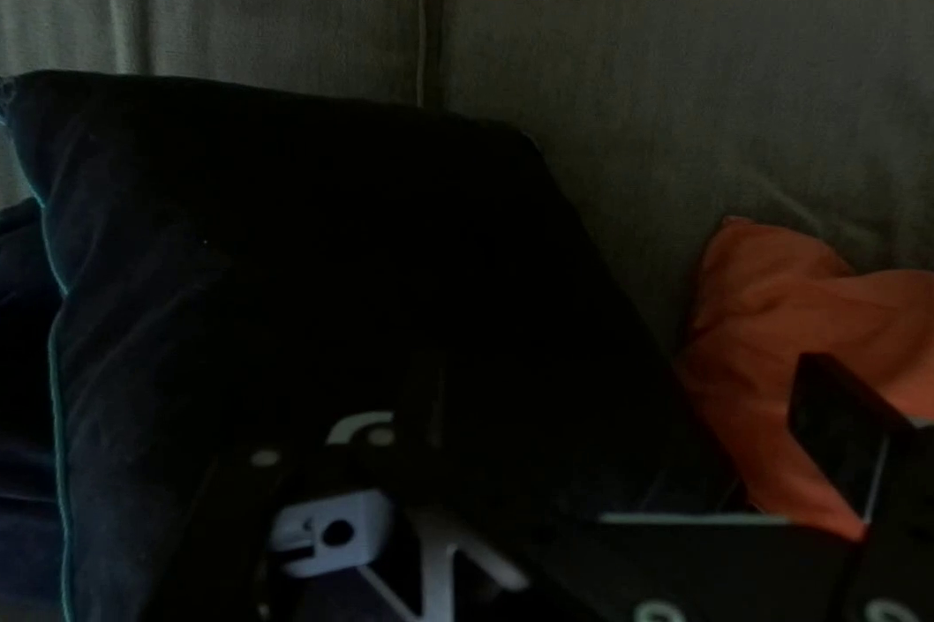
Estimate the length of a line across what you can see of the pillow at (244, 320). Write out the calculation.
Physical span ≈ 34.6 cm
Edges: (49, 350), (602, 266)
Apparent span = sqrt((602 - 49)^2 + (350 - 266)^2) = 559 px
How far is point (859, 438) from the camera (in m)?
0.13
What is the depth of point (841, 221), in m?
0.63
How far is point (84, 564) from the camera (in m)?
0.27
